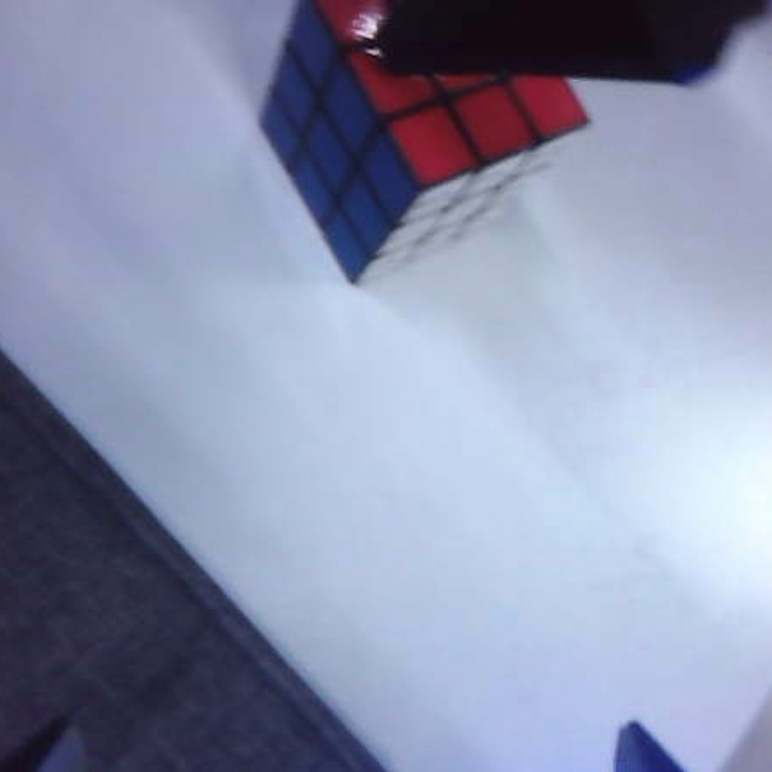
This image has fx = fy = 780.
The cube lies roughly 0.133 m from the fingertips.
